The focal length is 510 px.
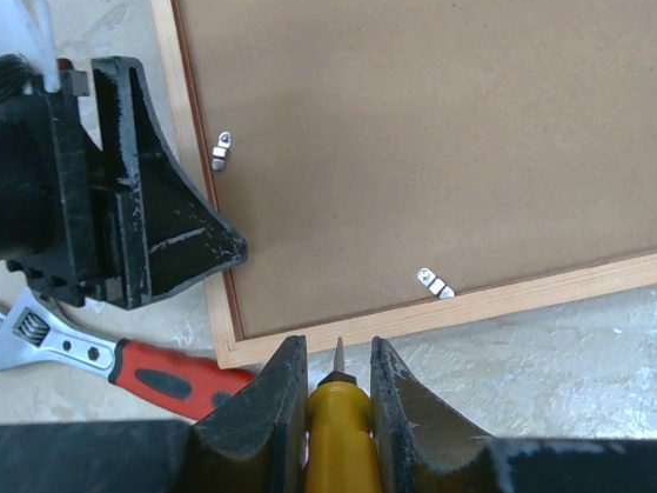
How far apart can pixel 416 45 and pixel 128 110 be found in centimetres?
16.1

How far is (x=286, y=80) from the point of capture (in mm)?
303

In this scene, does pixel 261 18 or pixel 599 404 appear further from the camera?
pixel 261 18

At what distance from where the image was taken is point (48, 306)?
34.0 centimetres

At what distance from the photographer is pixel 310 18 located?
301 millimetres

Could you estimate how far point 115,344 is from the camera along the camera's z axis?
1.054ft

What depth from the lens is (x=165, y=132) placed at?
33.3cm

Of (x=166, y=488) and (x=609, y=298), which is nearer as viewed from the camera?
(x=166, y=488)

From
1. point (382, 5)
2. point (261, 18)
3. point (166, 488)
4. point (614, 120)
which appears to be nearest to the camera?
point (166, 488)

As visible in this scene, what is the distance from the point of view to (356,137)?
0.948ft

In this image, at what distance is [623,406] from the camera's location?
0.249 m

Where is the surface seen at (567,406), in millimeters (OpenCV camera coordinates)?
(124, 83, 257)

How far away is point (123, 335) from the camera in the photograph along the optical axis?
0.333 metres

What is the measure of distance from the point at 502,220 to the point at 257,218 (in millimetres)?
138

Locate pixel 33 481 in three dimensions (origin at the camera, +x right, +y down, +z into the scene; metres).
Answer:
(-0.019, 0.015, 0.033)

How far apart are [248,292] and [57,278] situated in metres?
0.110

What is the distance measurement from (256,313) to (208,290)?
0.104ft

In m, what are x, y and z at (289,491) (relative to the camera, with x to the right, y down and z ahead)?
(-0.006, 0.038, 0.078)

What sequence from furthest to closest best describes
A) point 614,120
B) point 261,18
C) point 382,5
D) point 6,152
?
point 261,18
point 382,5
point 614,120
point 6,152

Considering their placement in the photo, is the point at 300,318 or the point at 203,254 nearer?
the point at 203,254

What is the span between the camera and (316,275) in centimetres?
29.1

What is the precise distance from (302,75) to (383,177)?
0.078 metres
